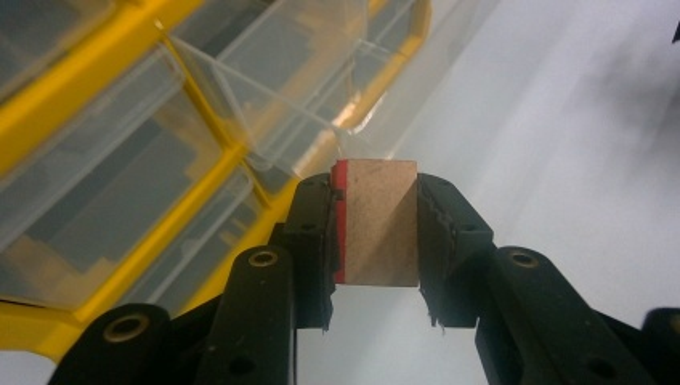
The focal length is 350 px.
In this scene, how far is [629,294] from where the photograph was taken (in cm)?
27.4

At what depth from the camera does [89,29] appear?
0.12m

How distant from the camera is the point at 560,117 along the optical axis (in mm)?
346

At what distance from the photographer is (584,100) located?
13.88 inches

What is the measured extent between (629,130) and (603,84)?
0.06m

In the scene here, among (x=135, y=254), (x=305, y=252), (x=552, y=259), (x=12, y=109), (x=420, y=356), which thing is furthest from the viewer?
(x=552, y=259)

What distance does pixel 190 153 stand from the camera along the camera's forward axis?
186mm

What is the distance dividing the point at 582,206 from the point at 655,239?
0.06 metres

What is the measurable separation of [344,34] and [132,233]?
0.566 ft

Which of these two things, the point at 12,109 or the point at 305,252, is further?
the point at 12,109

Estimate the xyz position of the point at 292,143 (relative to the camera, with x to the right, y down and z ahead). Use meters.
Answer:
(-0.021, -0.022, 0.157)

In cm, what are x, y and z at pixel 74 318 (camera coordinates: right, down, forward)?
(-13.2, 6.2, 17.1)

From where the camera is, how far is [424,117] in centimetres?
35.7

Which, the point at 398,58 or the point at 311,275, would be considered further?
the point at 398,58

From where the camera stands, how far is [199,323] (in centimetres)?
6.5

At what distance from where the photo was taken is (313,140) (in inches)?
5.57

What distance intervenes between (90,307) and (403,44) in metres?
0.34
